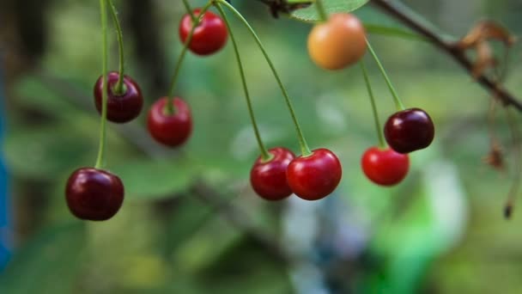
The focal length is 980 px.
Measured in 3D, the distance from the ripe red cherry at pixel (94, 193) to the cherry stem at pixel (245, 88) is 61 millimetres.
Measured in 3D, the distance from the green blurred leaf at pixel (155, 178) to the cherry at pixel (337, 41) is 286 millimetres.
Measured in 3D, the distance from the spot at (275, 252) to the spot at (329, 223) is 97 millimetres.
